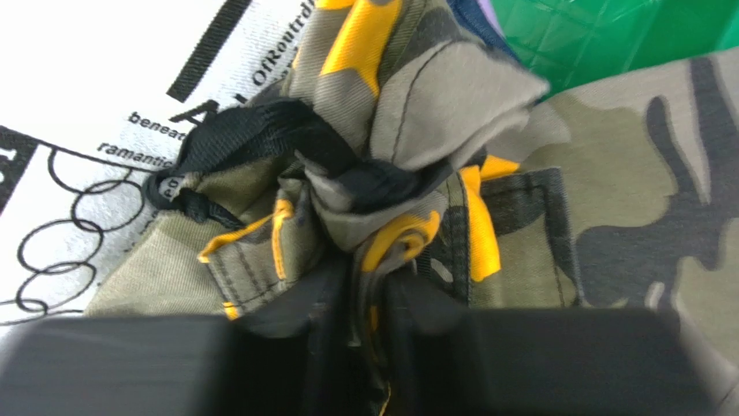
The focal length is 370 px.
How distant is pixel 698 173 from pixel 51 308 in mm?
244

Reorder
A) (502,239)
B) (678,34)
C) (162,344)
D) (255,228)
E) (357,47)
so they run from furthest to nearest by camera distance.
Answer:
(678,34) > (502,239) > (255,228) > (357,47) > (162,344)

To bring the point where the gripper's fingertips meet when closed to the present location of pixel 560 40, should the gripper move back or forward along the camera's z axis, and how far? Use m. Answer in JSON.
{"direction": "forward", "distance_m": 0.084}

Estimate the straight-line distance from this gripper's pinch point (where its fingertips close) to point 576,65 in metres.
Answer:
0.192

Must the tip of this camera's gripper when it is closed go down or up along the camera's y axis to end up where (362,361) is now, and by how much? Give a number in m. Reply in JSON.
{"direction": "down", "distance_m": 0.026}

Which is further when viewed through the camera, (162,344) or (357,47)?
(357,47)

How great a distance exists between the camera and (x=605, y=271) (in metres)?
0.143

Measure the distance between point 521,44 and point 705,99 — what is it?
0.367 feet

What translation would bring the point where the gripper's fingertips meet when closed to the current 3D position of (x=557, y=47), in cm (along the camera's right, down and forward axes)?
(12.3, -11.8, 8.4)

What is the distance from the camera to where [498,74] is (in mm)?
95

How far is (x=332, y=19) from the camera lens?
0.086m

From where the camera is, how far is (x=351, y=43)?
0.275 feet

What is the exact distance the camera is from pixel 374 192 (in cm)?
9.2

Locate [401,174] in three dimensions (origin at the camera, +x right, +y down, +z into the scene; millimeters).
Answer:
(9, -8, 92)

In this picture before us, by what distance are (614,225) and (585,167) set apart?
25 mm

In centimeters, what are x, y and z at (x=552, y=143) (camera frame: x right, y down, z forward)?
(7.5, -2.5, 14.8)

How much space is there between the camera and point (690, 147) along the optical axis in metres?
0.146

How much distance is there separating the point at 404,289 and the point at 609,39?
236mm

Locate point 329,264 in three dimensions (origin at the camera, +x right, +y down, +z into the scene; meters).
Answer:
(-0.010, 0.016, 0.104)

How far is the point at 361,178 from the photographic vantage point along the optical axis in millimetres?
92

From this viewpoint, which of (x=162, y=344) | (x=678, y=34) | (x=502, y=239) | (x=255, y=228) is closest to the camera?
(x=162, y=344)

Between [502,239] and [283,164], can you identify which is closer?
[283,164]

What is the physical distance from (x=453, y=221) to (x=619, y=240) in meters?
0.077

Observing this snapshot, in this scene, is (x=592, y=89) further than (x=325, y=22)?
Yes

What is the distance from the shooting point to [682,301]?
14.4 cm

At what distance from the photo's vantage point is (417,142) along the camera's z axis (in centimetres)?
9.1

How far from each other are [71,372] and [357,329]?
3.09 inches
